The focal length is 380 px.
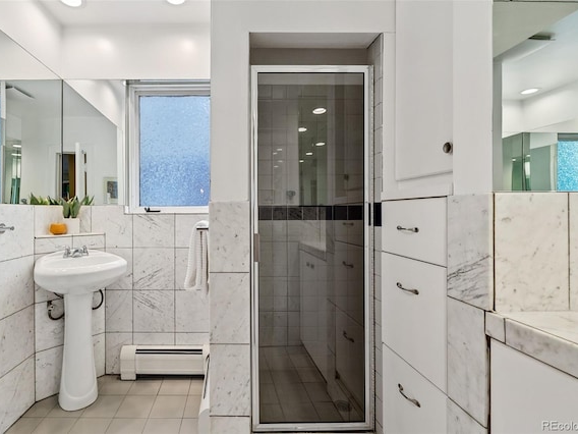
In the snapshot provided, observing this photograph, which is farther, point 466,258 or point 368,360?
point 368,360

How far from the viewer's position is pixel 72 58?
112 inches

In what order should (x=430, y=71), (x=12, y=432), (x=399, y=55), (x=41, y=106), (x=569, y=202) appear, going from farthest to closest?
(x=41, y=106) > (x=12, y=432) > (x=399, y=55) > (x=430, y=71) > (x=569, y=202)

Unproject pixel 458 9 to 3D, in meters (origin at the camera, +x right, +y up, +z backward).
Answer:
(0.54, 0.66, -1.22)

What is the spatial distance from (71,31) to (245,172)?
2184 millimetres

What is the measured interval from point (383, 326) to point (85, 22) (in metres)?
2.98

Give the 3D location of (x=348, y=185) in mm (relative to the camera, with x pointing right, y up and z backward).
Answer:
(308, 161, -1972)

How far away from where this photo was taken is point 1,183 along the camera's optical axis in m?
2.13

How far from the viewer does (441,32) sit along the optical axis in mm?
1338

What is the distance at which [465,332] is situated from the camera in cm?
115

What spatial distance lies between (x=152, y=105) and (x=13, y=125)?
972 mm

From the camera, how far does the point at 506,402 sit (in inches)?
38.2

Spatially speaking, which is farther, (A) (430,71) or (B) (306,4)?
(B) (306,4)

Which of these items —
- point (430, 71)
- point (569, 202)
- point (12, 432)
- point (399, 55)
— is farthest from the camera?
point (12, 432)

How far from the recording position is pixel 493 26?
1.08 m

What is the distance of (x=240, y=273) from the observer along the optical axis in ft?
5.77

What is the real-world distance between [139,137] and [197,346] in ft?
5.53

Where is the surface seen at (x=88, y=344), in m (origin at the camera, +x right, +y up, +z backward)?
(-1.30, -0.83, -2.42)

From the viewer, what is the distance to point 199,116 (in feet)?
9.88

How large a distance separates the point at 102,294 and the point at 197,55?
1933 millimetres

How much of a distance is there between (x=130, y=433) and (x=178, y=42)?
8.78ft

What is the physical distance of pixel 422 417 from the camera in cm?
143

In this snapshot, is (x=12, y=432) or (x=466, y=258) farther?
(x=12, y=432)
